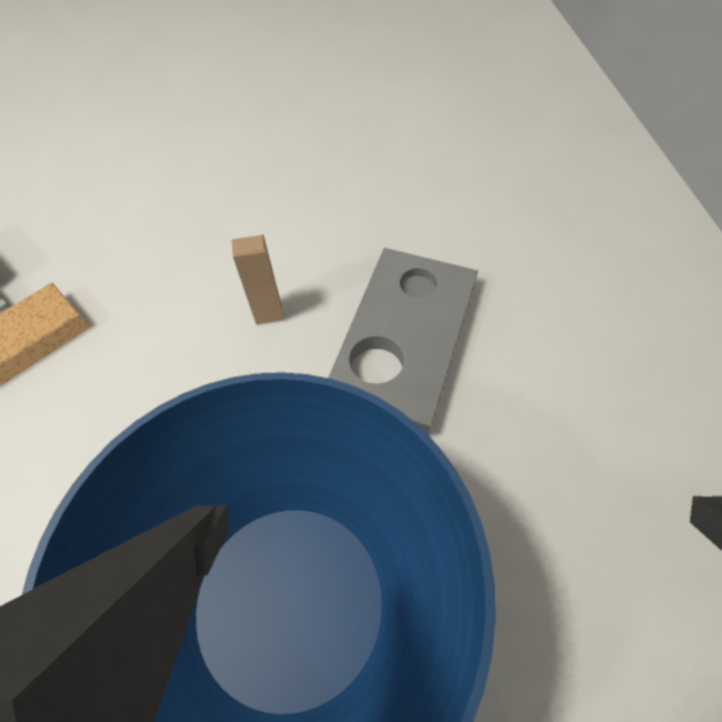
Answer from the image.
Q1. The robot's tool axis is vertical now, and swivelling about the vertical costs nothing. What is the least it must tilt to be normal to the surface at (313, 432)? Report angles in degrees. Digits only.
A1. 67

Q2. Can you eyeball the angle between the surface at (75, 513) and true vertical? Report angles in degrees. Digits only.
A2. 12

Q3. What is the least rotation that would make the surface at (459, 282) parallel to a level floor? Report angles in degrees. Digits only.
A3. 0

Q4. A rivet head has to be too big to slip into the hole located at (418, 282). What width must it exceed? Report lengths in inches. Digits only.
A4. 0.8

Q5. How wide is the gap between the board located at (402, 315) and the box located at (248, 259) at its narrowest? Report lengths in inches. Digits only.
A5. 1.4

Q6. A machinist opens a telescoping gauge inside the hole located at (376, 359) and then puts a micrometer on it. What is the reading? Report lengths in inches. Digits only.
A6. 1.0

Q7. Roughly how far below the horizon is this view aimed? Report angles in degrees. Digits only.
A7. 60

